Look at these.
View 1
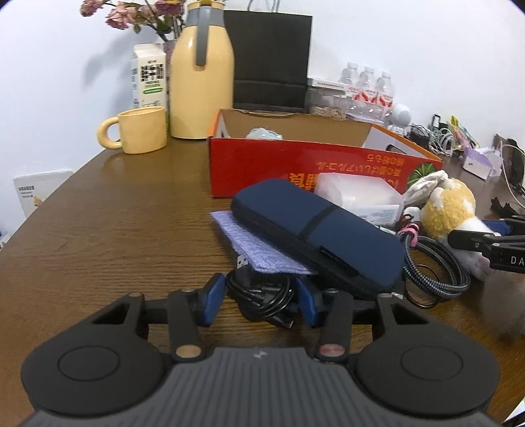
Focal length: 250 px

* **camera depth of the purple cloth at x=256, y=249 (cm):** 16.2
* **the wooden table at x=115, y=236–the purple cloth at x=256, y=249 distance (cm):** 14.4
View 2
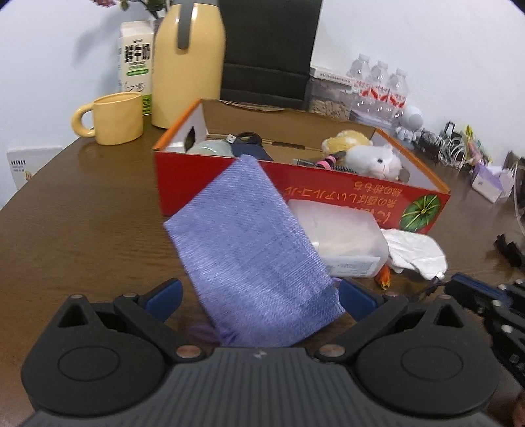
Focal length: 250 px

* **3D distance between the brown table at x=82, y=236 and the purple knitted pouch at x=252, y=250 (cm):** 16.8
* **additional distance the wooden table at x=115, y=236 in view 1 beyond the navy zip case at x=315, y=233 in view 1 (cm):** 4.4
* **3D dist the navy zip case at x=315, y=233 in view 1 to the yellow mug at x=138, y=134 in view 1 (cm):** 37.7
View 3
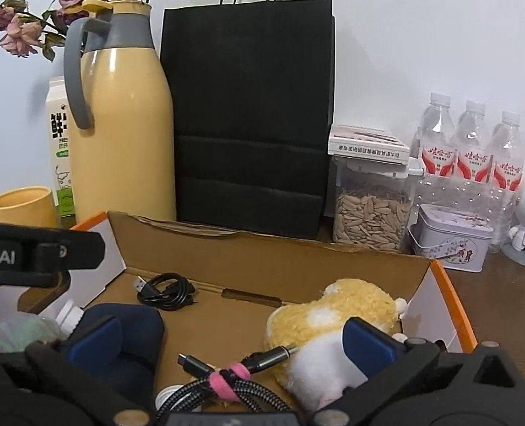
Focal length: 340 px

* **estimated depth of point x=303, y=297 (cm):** 30.9
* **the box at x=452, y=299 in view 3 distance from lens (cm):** 20.9
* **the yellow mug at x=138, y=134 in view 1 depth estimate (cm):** 38.4
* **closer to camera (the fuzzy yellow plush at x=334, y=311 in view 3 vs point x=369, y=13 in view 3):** fuzzy yellow plush at x=334, y=311 in view 3
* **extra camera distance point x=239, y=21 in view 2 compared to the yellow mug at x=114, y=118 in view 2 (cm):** 8.7
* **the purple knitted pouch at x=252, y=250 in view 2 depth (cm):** 17.7
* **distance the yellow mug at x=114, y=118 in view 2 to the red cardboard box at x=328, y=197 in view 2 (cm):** 34.8
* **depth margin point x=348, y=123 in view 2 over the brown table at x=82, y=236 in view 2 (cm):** 20.4
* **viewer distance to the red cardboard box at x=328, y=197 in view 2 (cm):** 22.2
